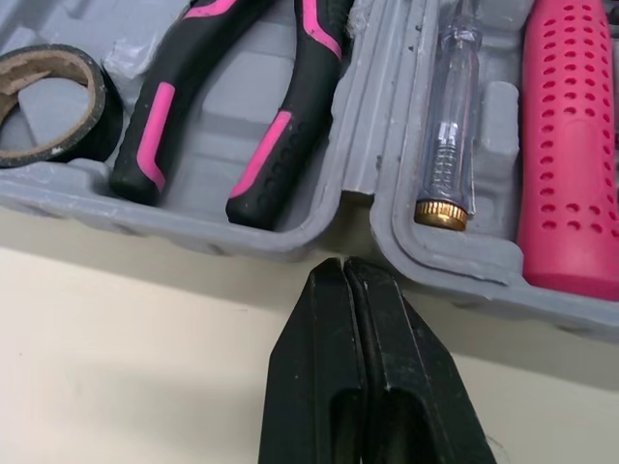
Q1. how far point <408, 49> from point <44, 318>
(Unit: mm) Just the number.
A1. 119

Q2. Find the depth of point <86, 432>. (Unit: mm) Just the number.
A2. 90

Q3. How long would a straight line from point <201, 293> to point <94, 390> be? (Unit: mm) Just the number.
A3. 35

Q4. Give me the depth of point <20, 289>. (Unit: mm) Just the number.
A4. 102

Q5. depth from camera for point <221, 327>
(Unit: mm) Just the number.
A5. 97

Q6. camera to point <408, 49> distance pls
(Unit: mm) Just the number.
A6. 99

